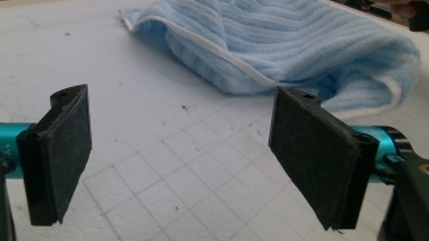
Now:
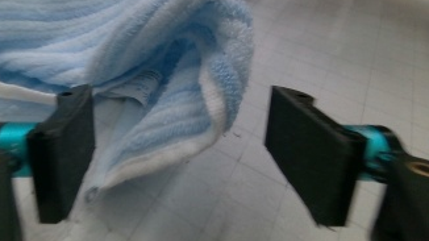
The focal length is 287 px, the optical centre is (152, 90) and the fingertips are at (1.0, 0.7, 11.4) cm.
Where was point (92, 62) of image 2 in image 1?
[294, 65]
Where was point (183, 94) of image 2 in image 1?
[362, 90]
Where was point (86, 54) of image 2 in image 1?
[277, 63]
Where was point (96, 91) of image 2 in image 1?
[285, 85]
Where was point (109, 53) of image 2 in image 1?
[310, 62]
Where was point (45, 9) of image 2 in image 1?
[246, 33]
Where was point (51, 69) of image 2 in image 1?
[260, 65]
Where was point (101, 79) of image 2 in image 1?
[294, 78]
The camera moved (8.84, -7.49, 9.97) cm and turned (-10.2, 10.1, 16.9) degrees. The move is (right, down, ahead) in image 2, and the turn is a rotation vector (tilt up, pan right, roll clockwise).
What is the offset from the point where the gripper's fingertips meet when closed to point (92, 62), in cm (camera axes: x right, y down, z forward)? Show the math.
In image 1: (294, 65)
Lens distortion: small
Corrected for the turn = (294, 65) rotated by (10.2, -10.1, -16.9) degrees = (221, -16)
Shift in x = 221 − 92 = 129 px
Pixels from centre = 221 − 152 = 69 px
Depth = (focal length × move right − pixels from centre × move ahead) ÷ shift = (287 × 8.84 − 69 × 9.97) ÷ 129 = (2537.08 − 687.93) ÷ 129 = 1849.15 ÷ 129 = 14.3 cm
Right of the camera = (x − centre x) × depth ÷ focal length = (92 − 152) × 14.3 ÷ 287 = -3.0 cm
Down from the camera = (y − centre y) × depth ÷ focal length = (62 − 90) × 14.3 ÷ 287 = -1.4 cm
From the fingertips = (right, down, depth) − fingertips = (-3.0, -1.4, 14.3) − (1.0, 0.7, 11.4) = (-4.0, -2.1, 2.9) cm
Between the fingers? no
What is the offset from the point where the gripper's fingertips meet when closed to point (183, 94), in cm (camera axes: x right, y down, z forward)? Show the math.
In image 1: (362, 90)
Lens distortion: small
Corrected for the turn = (362, 90) rotated by (10.2, -10.1, -16.9) degrees = (283, -9)
Shift in y = -9 − 94 = -103 px
Pixels from centre = -9 − 90 = -99 px
Depth = (focal length × move down − pixels from centre × move ahead) ÷ shift = (287 × (-7.49) − (-99) × 9.97) ÷ (-103) = (-2149.63 − (-987.03)) ÷ (-103) = -1162.6 ÷ (-103) = 11.3 cm
Right of the camera = (x − centre x) × depth ÷ focal length = (183 − 152) × 11.3 ÷ 287 = 1.2 cm
Down from the camera = (y − centre y) × depth ÷ focal length = (94 − 90) × 11.3 ÷ 287 = 0.2 cm
From the fingertips = (right, down, depth) − fingertips = (1.2, 0.2, 11.3) − (1.0, 0.7, 11.4) = (0.2, -0.5, -0.1) cm
Between the fingers? yes
